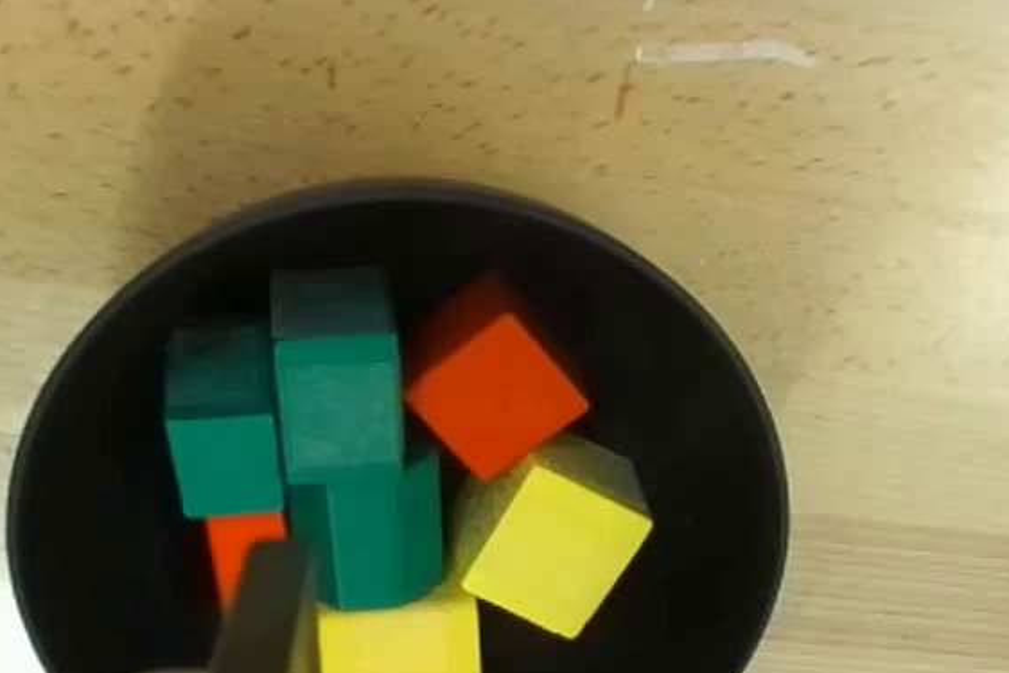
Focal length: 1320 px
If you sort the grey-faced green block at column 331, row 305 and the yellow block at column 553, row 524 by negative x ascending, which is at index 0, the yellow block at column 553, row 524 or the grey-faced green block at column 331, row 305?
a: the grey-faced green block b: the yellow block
b

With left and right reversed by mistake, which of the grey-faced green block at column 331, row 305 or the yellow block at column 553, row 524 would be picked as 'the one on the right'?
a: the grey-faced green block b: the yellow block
a

